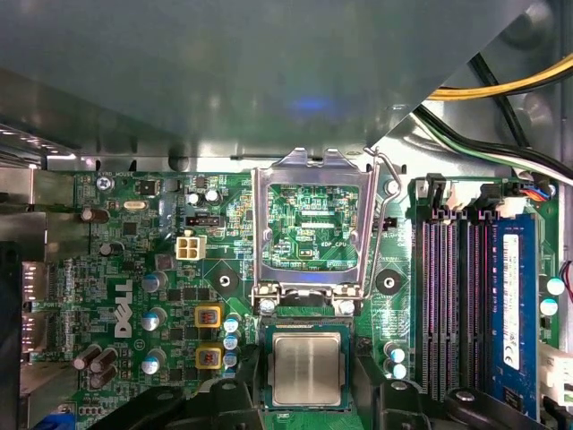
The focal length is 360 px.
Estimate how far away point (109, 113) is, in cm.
10.7
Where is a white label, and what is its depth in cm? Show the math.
Position in the image: (510, 239)
Opposite edges: (511, 235), (511, 366)
Span in the image = 366 - 235 = 131 px
True span: about 5.3 cm
Distance = focal length * true span / span in the image = 360 * 5.3 / 131 = 14.6 cm
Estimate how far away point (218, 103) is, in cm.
9.8
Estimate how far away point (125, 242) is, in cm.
16.3
